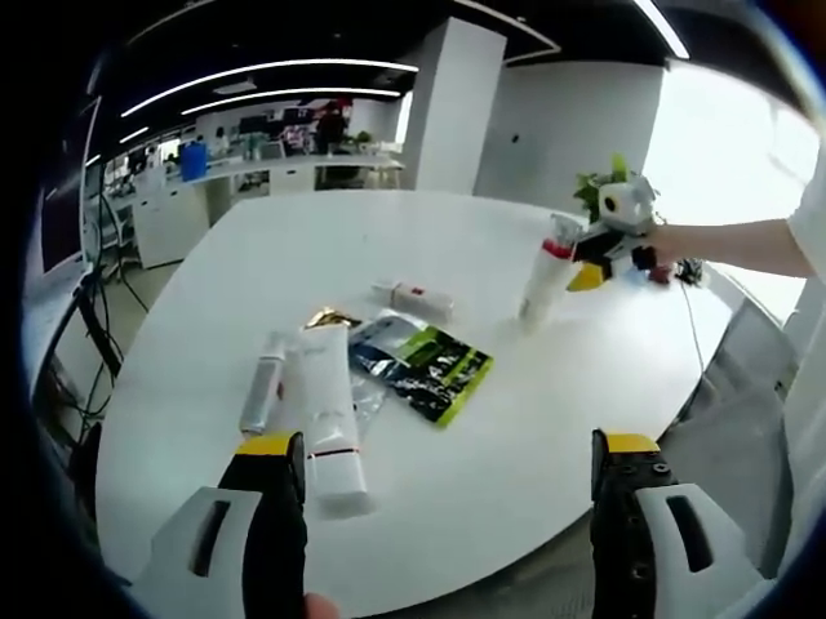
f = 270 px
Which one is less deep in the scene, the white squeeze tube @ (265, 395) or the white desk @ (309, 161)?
the white squeeze tube
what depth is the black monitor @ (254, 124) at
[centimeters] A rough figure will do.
~308 cm
